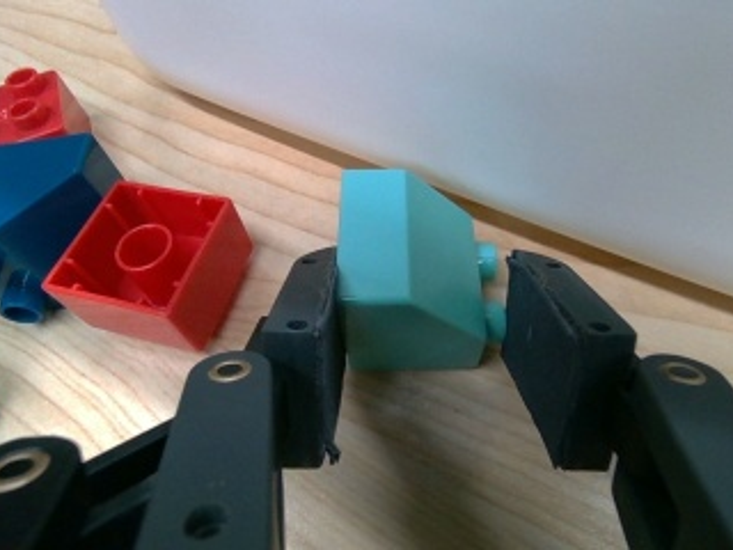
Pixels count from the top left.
Quick one: depth of the teal sloped brick located at [406, 276]? Round it.
8 centimeters

Work out whether the upturned red brick located at [147, 264] or the point at [3, 95] is the more distant one.
The point at [3, 95]

How far is the dark blue sloped brick located at [10, 216] from where the picture was taken? Round it.
11 centimeters

Tell me the distance from the viewpoint to the point at [621, 79]. Round it.
8 centimeters

How far away does the point at [95, 260] sit from the point where this was shot? Round it.
12 centimeters

Range to the point at [534, 30]? Round it.
8 centimeters

Depth reading at the point at [88, 49]? Round it.
20 centimeters

